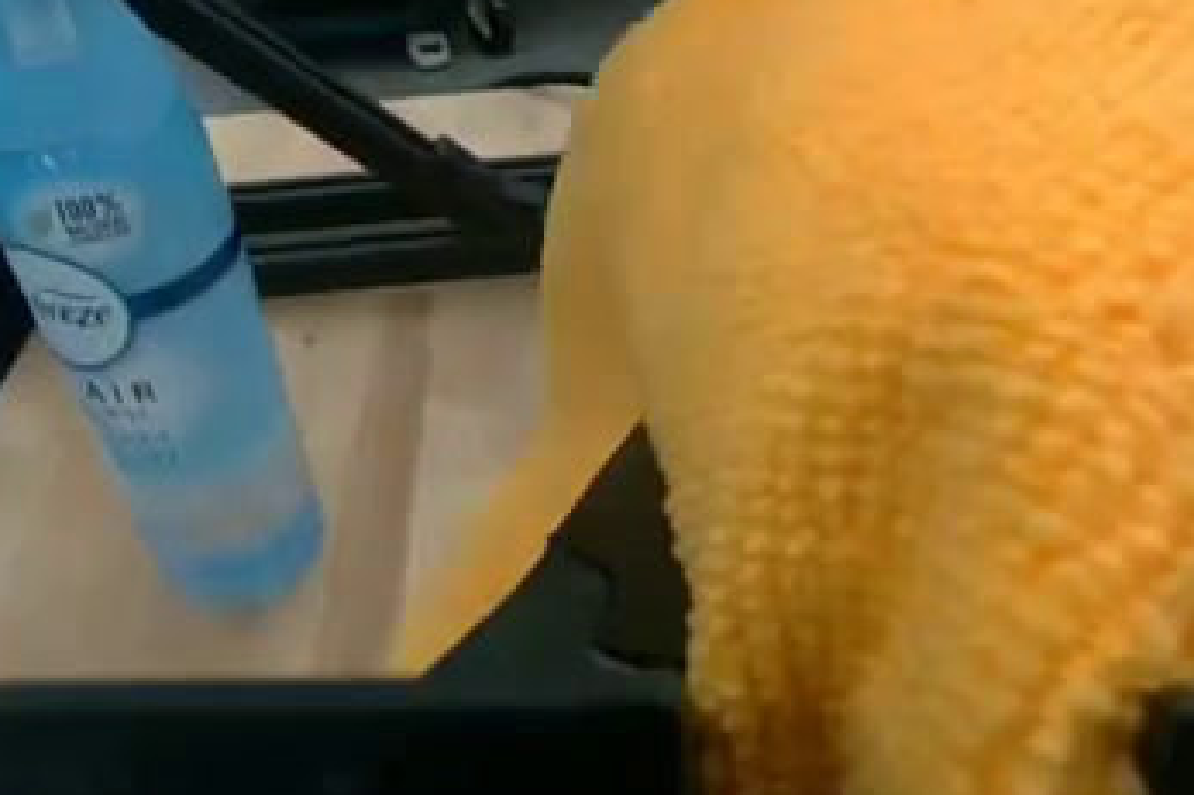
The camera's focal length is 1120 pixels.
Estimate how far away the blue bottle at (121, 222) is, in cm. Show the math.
True size ≈ 5.5 cm
Opposite edges: (12, 262), (222, 186)
Size in the image = √((222 − 12)² + (262 − 186)²) = 223 px
Depth = focal length × true size ÷ size in the image = 1120 × 5.5 ÷ 223 = 27.6 cm
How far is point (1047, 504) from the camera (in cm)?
5.8
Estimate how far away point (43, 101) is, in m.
0.263
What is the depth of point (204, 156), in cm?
30.1
